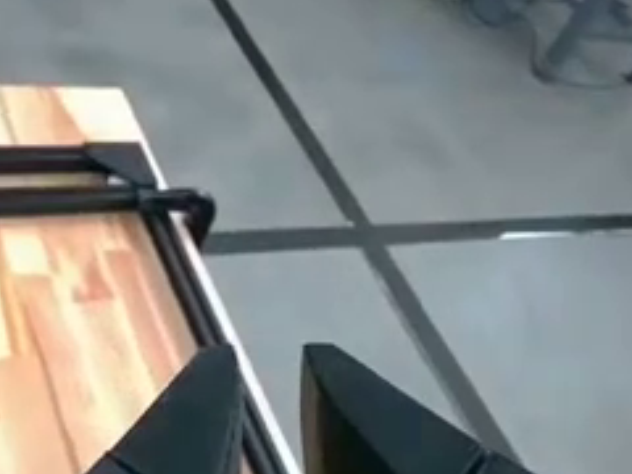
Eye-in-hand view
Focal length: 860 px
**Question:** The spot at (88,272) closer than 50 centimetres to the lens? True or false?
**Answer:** false

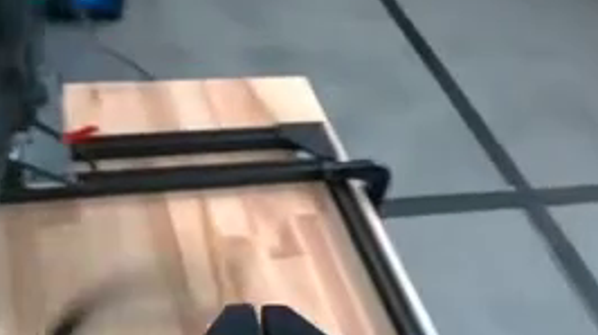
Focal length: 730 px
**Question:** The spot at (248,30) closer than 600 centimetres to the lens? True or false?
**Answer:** true

